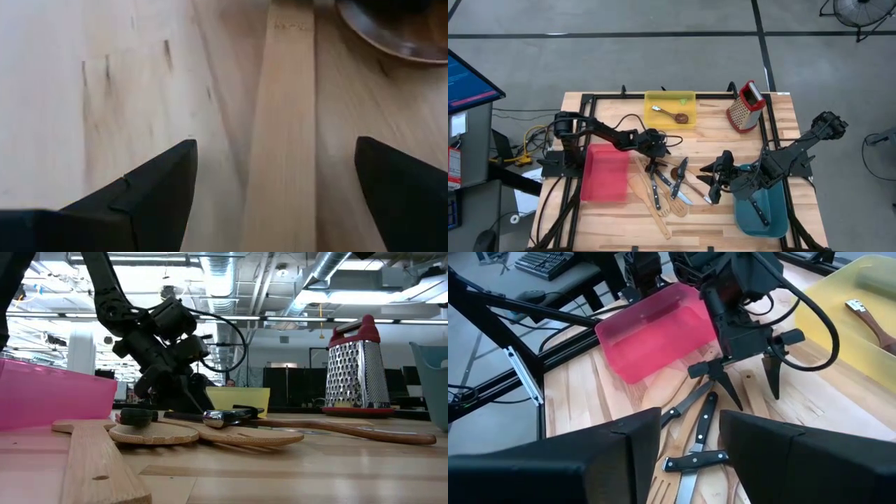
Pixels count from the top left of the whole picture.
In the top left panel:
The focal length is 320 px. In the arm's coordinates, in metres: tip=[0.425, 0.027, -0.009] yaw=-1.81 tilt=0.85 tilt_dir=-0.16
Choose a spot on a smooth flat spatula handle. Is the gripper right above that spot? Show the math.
Smooth flat spatula handle: at (285, 116)
Where the gripper would land: (281, 154)
Gap right in the image ≈ 0.003 m
Gap up in the image ≈ 0.015 m
Image right, in the arm's axes = (cos(yaw), sin(yaw)) = (cos(-1.81), sin(-1.81)) = (-0.237, -0.972)
Image up, in the arm's axes = (-sin(yaw), cos(yaw)) = (0.972, -0.237)
Move = gap right × image right + gap up × image up = 0.003 × (-0.237, -0.972) + 0.015 × (0.972, -0.237) = (0.014, -0.006) m
New position = tip + move = (0.425, 0.027) + (0.014, -0.006) = (0.439, 0.021) m
Length of the move = √(0.014² + (-0.006)²) = 0.015 m
Lined up (within 0.02 m)? 0.015 < 0.02, so yes
